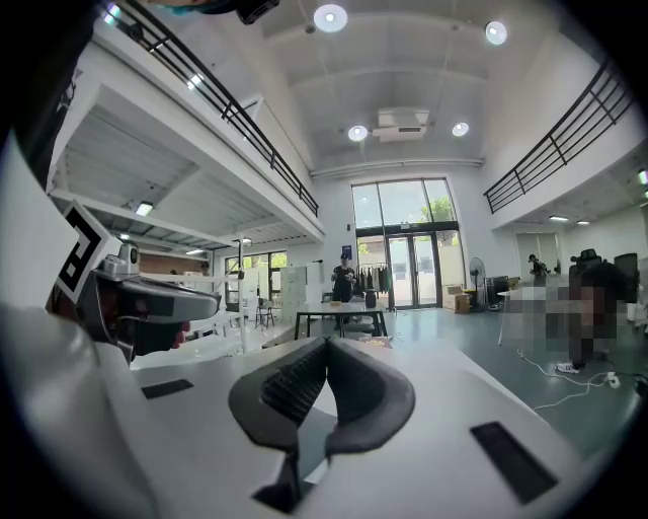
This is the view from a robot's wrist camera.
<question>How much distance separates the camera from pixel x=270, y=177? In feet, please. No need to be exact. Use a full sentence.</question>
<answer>The depth of pixel x=270, y=177 is 7 ft.</answer>
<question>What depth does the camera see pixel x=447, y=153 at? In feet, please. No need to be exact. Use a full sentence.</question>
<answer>The z-distance from the camera to pixel x=447, y=153 is 12 ft.</answer>
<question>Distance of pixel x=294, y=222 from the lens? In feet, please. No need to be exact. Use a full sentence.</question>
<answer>Relative to the camera, pixel x=294, y=222 sits at a depth of 11 ft.</answer>
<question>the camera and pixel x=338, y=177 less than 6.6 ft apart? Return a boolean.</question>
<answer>False</answer>
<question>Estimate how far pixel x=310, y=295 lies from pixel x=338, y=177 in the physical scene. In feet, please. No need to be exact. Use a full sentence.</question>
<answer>distance from pixel x=338, y=177 to pixel x=310, y=295 is roughly 14 ft</answer>
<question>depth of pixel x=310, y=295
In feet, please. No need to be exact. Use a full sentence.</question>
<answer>From the lens, pixel x=310, y=295 is about 15 ft away.</answer>
